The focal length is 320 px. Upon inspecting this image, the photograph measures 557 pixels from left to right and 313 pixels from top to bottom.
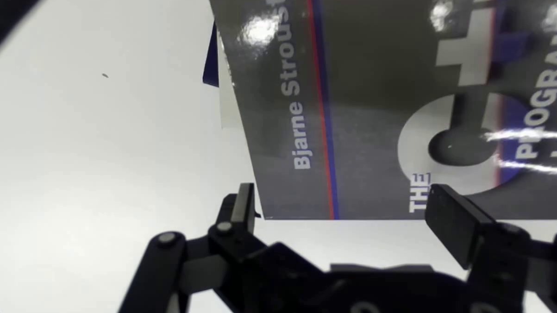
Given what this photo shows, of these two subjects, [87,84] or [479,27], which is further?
[87,84]

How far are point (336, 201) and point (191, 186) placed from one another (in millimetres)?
180

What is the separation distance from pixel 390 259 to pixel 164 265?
24.5cm

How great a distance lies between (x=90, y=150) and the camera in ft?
1.116

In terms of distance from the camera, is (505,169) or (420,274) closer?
(420,274)

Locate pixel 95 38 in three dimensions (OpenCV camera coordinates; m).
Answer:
(-0.178, -0.115, 0.307)

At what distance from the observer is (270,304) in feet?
0.284

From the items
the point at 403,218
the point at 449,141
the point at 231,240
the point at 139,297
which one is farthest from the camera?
the point at 403,218

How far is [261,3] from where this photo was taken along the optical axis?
141 millimetres

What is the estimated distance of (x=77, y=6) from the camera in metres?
0.303

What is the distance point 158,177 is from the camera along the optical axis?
1.075 feet

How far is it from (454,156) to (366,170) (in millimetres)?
44

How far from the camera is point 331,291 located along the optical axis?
0.078 m

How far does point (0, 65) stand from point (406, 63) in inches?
16.31

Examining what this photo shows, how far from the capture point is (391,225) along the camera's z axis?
0.282 m

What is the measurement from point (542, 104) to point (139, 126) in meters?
0.313

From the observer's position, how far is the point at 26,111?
13.71 inches

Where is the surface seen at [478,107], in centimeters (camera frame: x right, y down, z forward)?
(9.3, -2.3, 14.8)

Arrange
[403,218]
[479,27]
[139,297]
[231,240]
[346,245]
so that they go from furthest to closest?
1. [346,245]
2. [403,218]
3. [479,27]
4. [231,240]
5. [139,297]

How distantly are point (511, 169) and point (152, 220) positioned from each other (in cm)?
31.9

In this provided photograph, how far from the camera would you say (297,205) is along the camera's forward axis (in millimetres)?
196

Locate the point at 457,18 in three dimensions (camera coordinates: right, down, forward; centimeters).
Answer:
(7.5, -5.7, 13.2)

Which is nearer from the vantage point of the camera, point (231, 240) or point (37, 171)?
point (231, 240)
